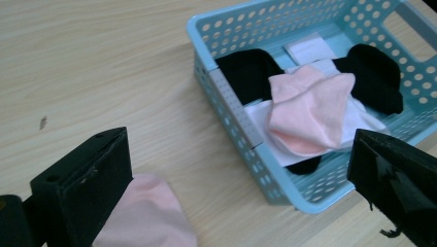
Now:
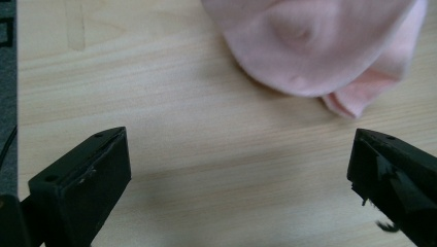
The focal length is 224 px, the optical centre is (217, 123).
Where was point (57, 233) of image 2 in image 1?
on the gripper
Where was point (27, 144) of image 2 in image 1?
out of view
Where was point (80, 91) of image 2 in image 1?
out of view
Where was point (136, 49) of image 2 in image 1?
out of view
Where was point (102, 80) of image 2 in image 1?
out of view
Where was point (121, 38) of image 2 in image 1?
out of view
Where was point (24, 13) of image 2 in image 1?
out of view
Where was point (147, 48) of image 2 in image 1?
out of view
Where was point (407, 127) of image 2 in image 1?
out of view
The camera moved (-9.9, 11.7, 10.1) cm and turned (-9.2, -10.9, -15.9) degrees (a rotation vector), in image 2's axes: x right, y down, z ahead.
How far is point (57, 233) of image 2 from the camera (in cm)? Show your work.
Same point in image 1: it moves with the camera, so can't triangulate
Depth ≈ 5.8 cm
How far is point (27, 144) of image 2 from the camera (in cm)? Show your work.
Same point in image 1: out of view, so can't triangulate
Depth ≈ 11.5 cm
